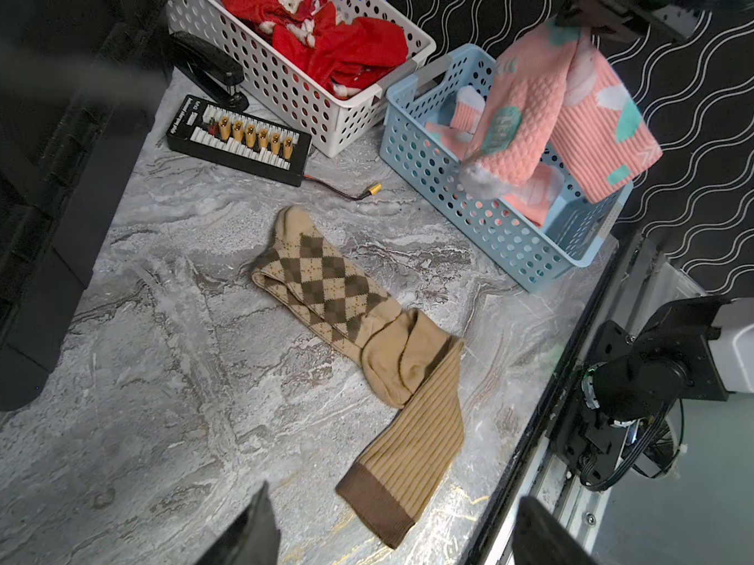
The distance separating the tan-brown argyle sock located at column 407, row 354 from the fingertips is 10.9 inches.
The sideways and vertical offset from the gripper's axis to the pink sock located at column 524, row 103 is 4.7 inches to the right and 3.7 inches up.
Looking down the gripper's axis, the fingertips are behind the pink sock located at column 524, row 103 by 13.0 inches.
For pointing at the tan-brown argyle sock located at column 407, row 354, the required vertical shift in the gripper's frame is down.
